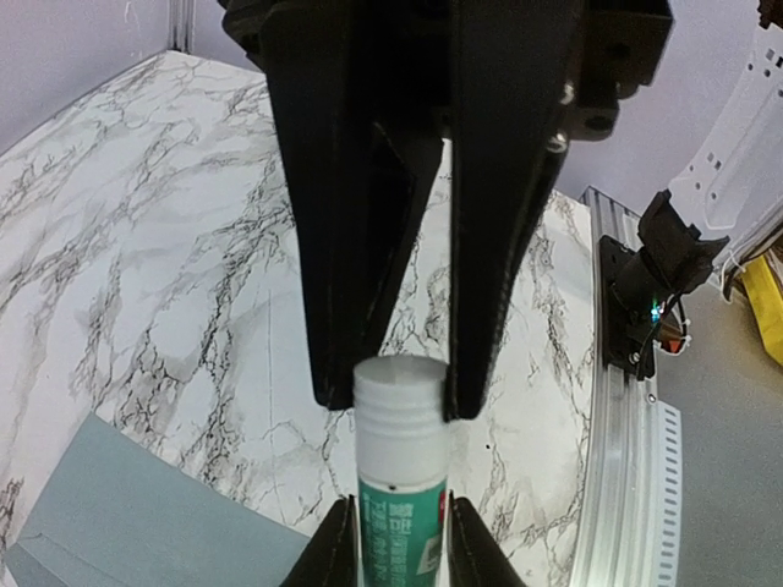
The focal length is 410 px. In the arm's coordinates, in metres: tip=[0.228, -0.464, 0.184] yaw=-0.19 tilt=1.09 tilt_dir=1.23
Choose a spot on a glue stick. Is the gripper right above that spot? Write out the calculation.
Glue stick: at (398, 394)
Spot straight below the gripper: (403, 516)
Offset right in the picture ≈ -0.011 m
Offset up in the picture ≈ 0.016 m
Picture right, in the arm's axes = (cos(yaw), sin(yaw)) = (cos(-0.19), sin(-0.19)) = (0.982, -0.189)
Picture up, in the arm's axes = (-sin(yaw), cos(yaw)) = (0.189, 0.982)
Move = offset right × picture right + offset up × picture up = -0.011 × (0.982, -0.189) + 0.016 × (0.189, 0.982) = (-0.008, 0.018) m
Target = tip + move = (0.228, -0.464) + (-0.008, 0.018) = (0.220, -0.446) m
Distance to move = √((-0.008)² + 0.018²) = 0.01970 m
Lined up (within 0.02 m)? 0.01970 < 0.02, so yes
